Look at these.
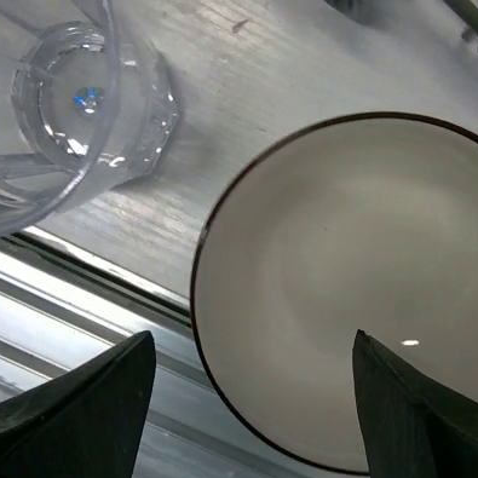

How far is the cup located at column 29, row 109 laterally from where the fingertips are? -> left by 9.4 centimetres
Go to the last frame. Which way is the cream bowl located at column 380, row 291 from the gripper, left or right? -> right
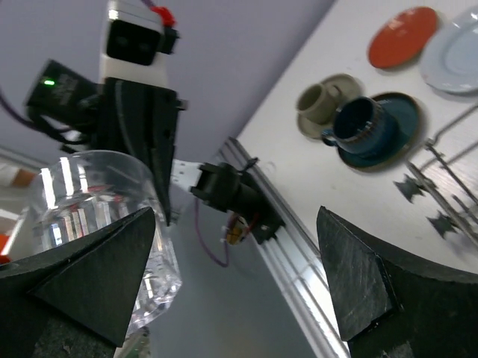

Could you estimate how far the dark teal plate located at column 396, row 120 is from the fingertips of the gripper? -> 39.9 centimetres
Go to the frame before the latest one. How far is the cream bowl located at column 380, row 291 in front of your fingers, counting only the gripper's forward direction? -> 4.5 centimetres
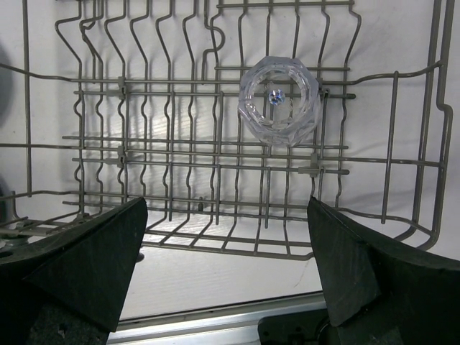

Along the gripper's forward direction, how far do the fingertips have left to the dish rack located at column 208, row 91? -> 20.5 centimetres
